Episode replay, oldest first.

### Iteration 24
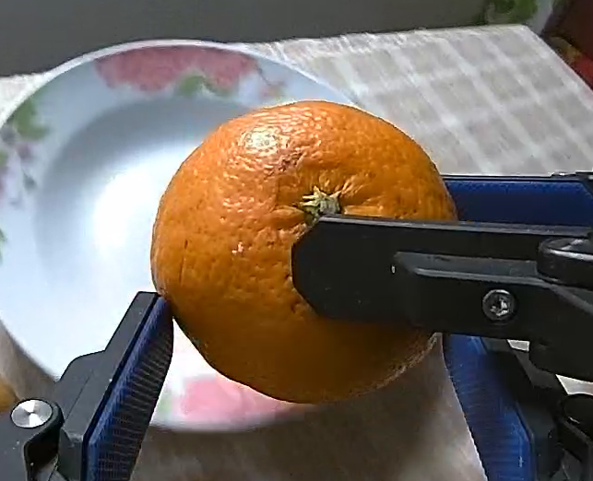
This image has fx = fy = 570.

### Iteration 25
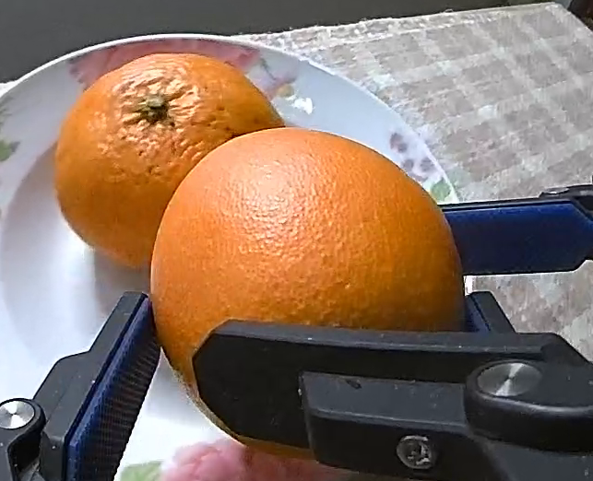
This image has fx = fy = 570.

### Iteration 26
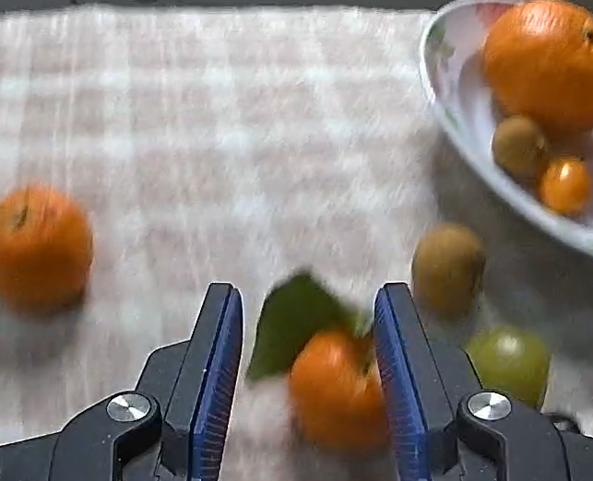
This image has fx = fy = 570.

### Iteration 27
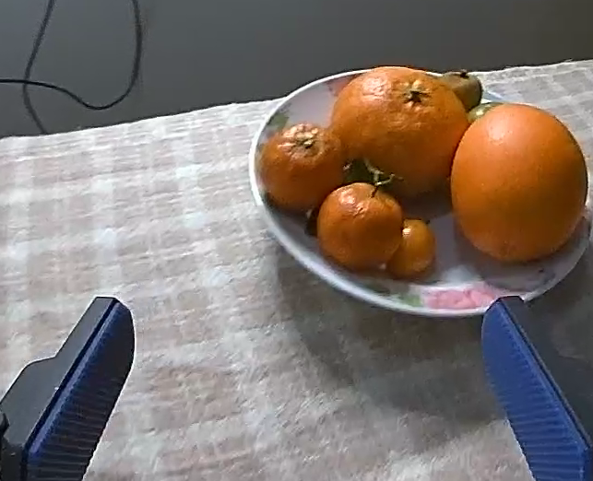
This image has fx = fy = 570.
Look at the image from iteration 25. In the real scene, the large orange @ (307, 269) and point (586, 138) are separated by 26.5 centimetres, point to point.
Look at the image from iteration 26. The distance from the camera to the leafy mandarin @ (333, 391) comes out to 15.4 centimetres.
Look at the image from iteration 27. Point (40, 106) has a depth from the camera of 58.9 centimetres.
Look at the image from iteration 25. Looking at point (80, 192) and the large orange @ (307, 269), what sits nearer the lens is the large orange @ (307, 269).
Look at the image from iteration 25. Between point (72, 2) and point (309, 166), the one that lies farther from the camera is point (72, 2).
